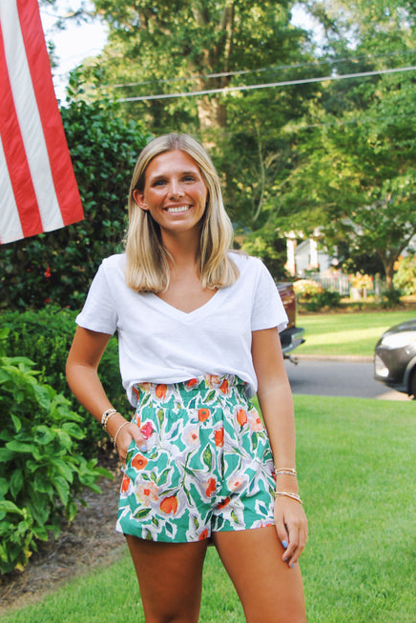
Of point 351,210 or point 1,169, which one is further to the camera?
point 351,210

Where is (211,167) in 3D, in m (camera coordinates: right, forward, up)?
(0.01, 2.15, 0.45)

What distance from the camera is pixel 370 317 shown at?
25.1 meters

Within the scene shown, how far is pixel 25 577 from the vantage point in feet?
12.0

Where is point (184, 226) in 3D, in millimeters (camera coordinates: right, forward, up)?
(-70, 2092, 257)

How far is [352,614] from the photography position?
3.27 m

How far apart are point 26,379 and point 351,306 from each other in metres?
28.2

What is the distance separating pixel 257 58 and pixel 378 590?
25210 millimetres

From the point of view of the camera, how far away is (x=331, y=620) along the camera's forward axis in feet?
10.5

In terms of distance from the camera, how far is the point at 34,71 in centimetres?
454

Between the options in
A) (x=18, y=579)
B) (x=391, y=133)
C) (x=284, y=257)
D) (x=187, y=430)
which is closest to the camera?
(x=187, y=430)

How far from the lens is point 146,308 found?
6.64 ft

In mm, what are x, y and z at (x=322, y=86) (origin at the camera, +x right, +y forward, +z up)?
(5170, 31236, 10148)

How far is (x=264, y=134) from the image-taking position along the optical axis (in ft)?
90.2

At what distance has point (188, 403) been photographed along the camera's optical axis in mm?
1946

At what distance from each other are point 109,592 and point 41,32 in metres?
3.49

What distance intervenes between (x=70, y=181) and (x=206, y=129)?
22.5 meters

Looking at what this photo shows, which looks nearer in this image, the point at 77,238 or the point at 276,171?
the point at 77,238

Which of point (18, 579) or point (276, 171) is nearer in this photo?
point (18, 579)

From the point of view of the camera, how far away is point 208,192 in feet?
7.11

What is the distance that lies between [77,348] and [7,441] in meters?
1.54

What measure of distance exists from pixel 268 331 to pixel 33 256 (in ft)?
13.2

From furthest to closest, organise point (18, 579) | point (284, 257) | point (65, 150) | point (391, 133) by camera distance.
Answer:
point (284, 257) → point (391, 133) → point (65, 150) → point (18, 579)
